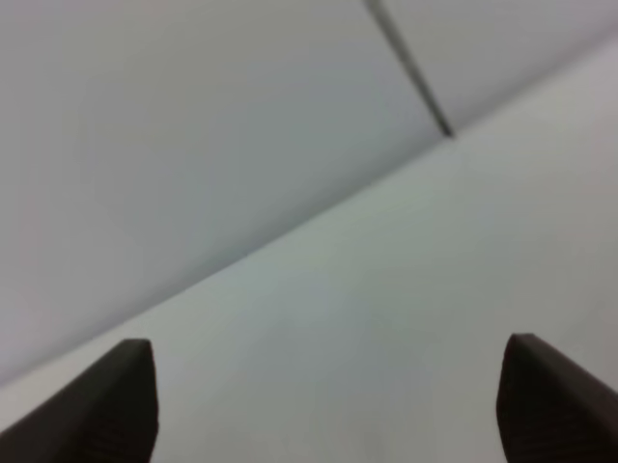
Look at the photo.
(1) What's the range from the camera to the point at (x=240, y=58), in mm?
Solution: about 412mm
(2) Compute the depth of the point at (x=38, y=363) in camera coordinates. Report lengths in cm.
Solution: about 54.2cm
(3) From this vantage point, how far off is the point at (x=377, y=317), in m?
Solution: about 0.329m
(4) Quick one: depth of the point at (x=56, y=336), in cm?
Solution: about 52.9cm
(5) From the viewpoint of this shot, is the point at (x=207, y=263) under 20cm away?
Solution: no
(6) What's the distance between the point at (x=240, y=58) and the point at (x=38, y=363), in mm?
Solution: about 340mm
